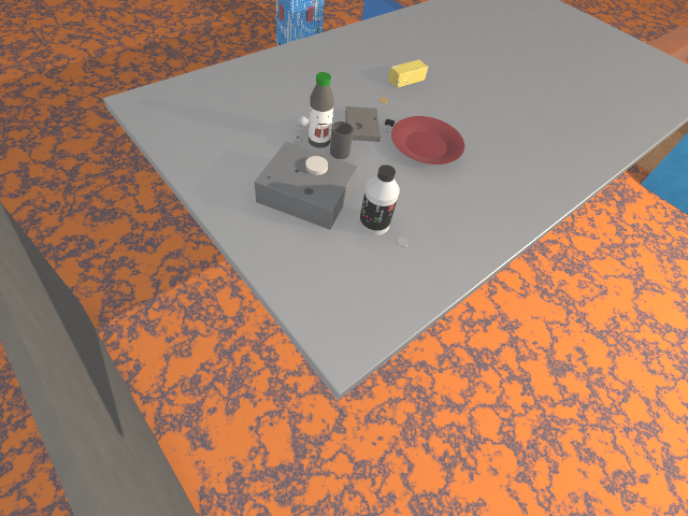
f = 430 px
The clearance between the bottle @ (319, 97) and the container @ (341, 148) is 1 centimetre.
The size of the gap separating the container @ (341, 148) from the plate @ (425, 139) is 10 centimetres.
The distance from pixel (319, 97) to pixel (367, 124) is 18 centimetres.
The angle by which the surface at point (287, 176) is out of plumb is 90 degrees.
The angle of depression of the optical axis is 54 degrees.
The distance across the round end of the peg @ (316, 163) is 4 centimetres.
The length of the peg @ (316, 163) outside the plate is 1 centimetre.
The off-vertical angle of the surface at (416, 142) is 90 degrees.
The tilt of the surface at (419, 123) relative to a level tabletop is 24 degrees.
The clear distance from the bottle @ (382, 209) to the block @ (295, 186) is 4 centimetres.
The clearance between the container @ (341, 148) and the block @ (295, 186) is 6 centimetres.
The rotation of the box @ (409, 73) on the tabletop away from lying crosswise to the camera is 32 degrees.
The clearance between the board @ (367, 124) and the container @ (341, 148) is 3 centimetres.
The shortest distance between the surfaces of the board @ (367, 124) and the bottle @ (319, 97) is 4 centimetres.
